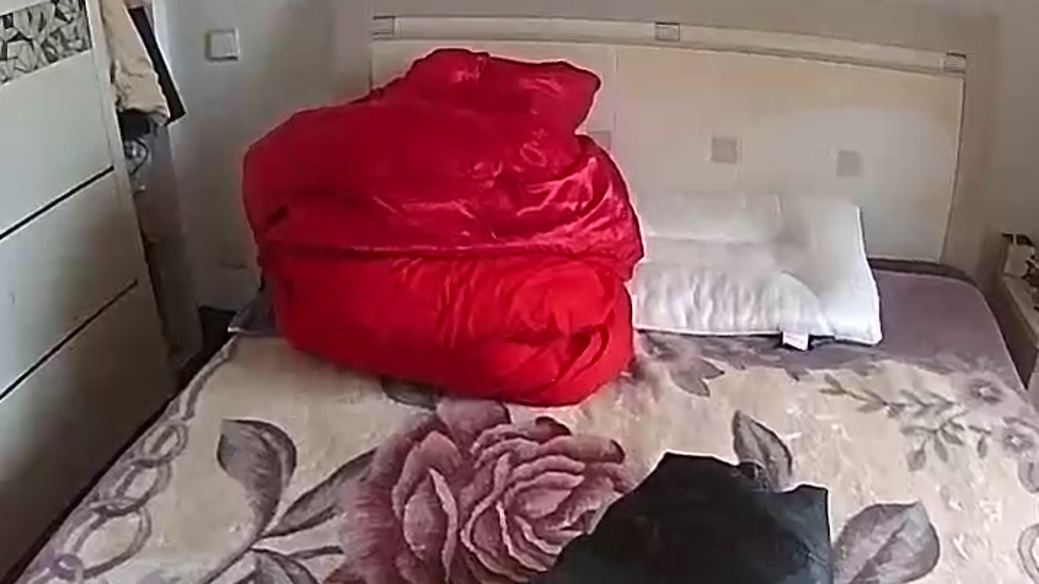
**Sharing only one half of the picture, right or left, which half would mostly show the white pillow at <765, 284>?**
Right

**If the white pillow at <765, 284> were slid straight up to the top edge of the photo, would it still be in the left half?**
No

